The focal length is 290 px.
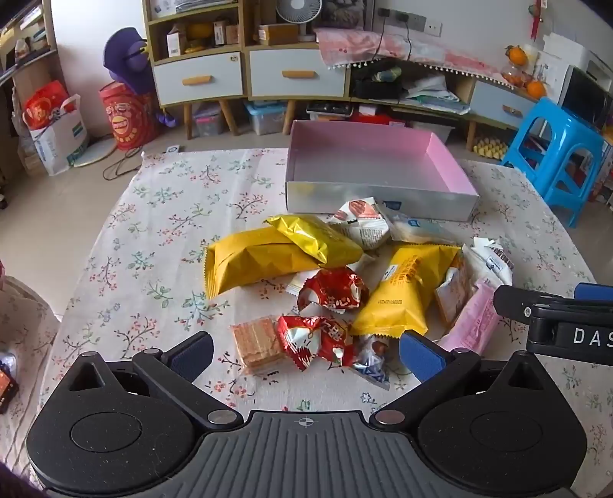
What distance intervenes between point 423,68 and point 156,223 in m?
1.148

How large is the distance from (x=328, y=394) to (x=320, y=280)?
0.095 meters

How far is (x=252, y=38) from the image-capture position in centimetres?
82.6

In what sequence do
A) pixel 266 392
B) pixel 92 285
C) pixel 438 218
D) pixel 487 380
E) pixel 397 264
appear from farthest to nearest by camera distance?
1. pixel 438 218
2. pixel 92 285
3. pixel 397 264
4. pixel 266 392
5. pixel 487 380

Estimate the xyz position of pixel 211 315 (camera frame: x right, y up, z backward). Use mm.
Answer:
(-93, -49, -264)

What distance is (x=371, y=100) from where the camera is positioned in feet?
3.176

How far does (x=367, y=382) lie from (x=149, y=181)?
1.405 ft

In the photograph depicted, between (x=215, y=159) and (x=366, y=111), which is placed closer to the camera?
(x=215, y=159)

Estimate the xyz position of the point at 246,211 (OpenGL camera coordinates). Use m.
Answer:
(-0.078, 0.068, -0.357)

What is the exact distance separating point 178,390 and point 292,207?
29.2 centimetres

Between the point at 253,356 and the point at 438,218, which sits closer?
the point at 253,356

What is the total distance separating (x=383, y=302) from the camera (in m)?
0.230

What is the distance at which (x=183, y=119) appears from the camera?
1096 mm

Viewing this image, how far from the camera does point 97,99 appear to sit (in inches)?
40.37

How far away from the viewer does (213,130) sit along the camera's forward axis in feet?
3.640

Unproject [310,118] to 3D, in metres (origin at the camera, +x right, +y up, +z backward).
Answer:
(0.013, 0.611, -1.088)

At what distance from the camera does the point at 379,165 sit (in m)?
0.424

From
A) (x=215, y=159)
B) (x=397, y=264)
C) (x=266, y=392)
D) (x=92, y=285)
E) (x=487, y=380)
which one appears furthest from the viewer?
(x=215, y=159)

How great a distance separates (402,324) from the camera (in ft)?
0.719

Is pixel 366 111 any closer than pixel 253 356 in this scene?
No

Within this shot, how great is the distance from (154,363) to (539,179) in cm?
124.9

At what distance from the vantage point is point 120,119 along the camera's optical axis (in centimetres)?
98.8

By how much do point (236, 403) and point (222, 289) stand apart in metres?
0.101
